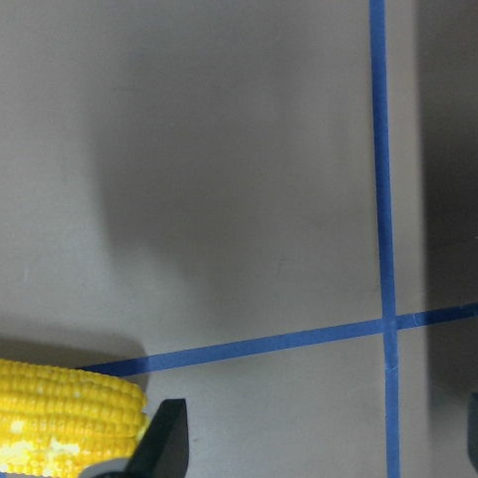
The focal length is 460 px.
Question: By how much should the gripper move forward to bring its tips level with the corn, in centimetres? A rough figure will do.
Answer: 5 centimeters.

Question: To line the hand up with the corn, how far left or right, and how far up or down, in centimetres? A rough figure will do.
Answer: Left: 13 centimeters and down: 3 centimeters.

